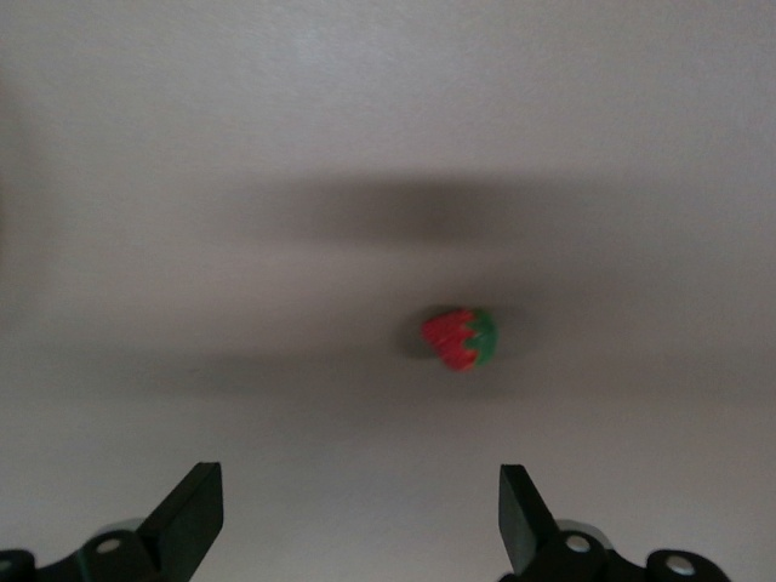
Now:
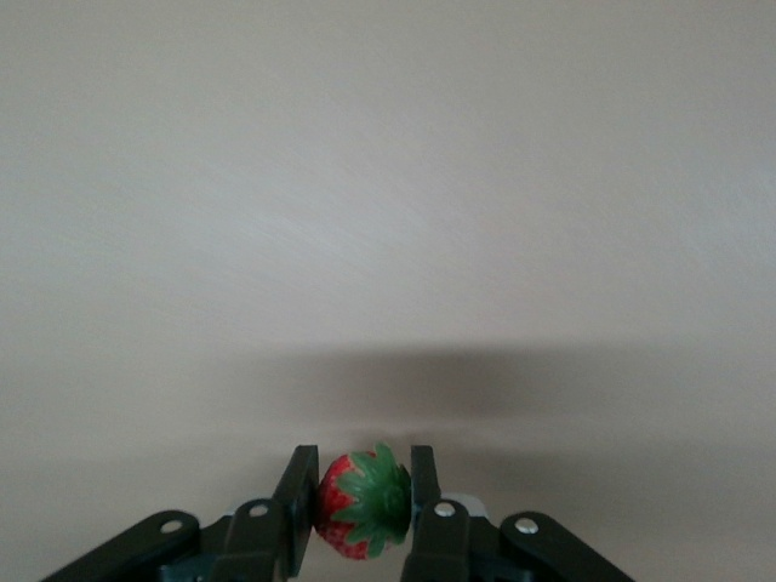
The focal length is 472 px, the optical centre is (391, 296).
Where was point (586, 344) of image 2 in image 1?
[675, 177]
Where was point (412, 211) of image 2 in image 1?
[537, 34]
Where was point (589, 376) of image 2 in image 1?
[672, 206]
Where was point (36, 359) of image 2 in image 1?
[168, 173]
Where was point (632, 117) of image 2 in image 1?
out of view
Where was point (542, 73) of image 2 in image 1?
out of view
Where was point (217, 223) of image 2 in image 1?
[339, 38]
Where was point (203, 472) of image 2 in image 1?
[326, 277]
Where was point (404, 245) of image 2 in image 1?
[524, 71]
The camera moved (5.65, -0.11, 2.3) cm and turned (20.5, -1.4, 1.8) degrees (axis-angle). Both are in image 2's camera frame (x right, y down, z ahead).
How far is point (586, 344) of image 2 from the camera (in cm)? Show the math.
Match in image 1: (675, 177)
Lens distortion: small
With the camera's turn undone = (675, 177) rotated by (-20.5, 1.4, -1.8) degrees = (682, 339)
Shift in x = 682 − 586 = 96 px
Pixels from centre = 682 − 391 = 291 px
Depth = (focal length × move right − pixels from centre × move ahead) / shift = (472 × 5.65 − 291 × 2.3) / 96 = (2666.8 − 669.3) / 96 = 1997.5 / 96 = 20.8 cm
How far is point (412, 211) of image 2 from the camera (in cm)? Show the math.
Match in image 1: (537, 34)
Lens distortion: small
With the camera's turn undone = (537, 34) rotated by (-20.5, 1.4, -1.8) degrees = (527, 220)
Shift in x = 527 − 412 = 115 px
Pixels from centre = 527 − 391 = 136 px
Depth = (focal length × move right − pixels from centre × move ahead) / shift = (472 × 5.65 − 136 × 2.3) / 115 = (2666.8 − 312.8) / 115 = 2354 / 115 = 20.5 cm
